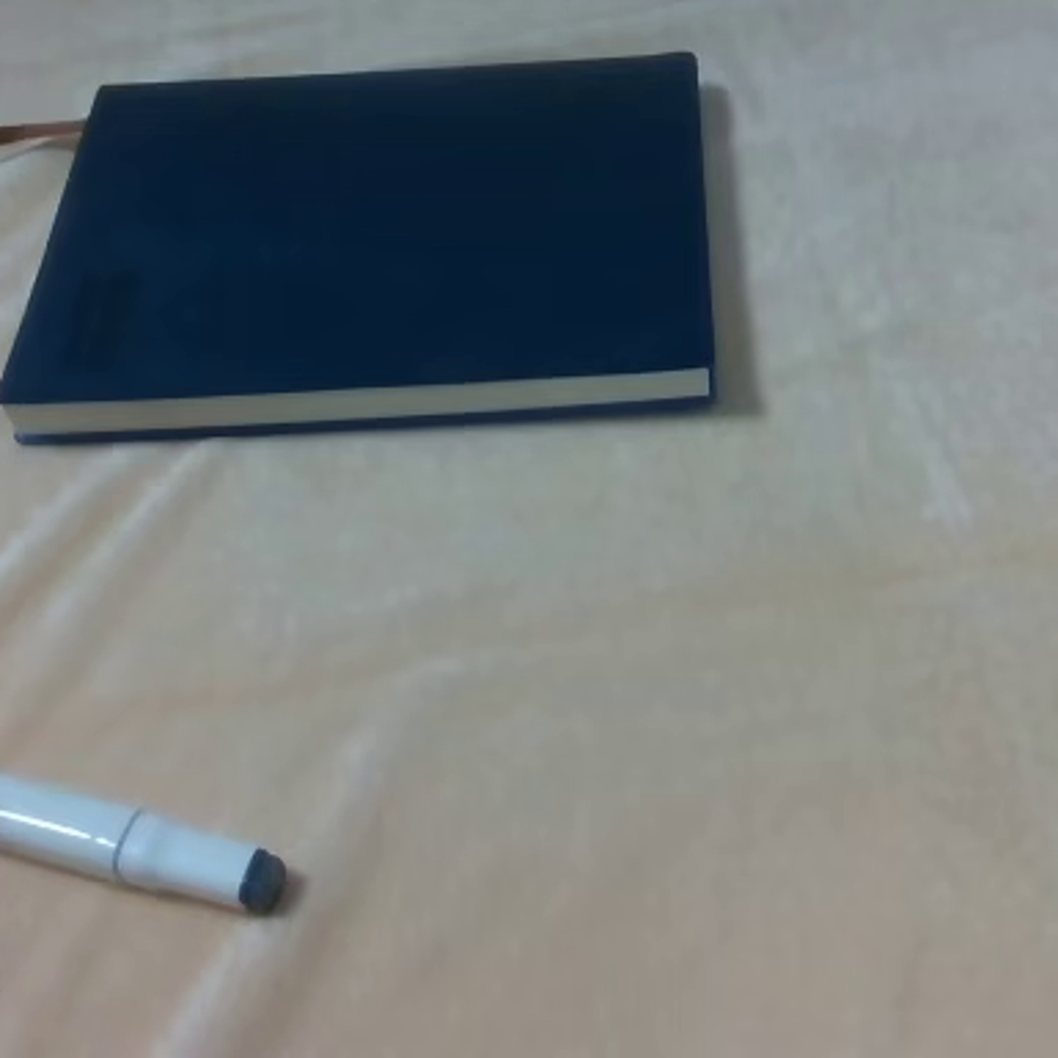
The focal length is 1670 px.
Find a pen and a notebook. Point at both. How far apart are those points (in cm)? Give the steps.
Pen: pixel (122, 845), depth ≈ 39.0 cm
Notebook: pixel (416, 245), depth ≈ 52.1 cm
Offset across the image ≈ 16.1 cm
Depth offset = 52.1 - 39.0 = 13.1 cm
Straight-line distance = √(offset across the image² + depth offset²) = √(16.1² + 13.1²) = 20.8 cm
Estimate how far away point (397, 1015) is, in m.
0.370
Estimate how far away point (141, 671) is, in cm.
43.9
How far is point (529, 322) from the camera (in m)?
0.494
